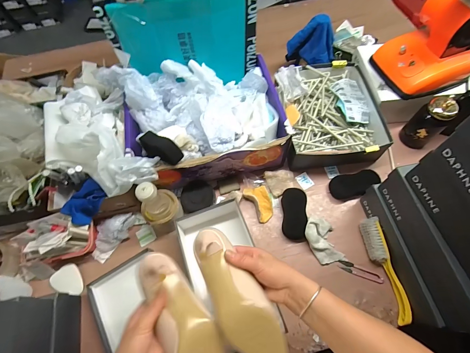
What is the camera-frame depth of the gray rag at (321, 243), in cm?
61.8
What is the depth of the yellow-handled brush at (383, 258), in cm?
58.0
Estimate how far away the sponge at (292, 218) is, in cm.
65.4
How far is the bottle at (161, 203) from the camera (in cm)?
58.5
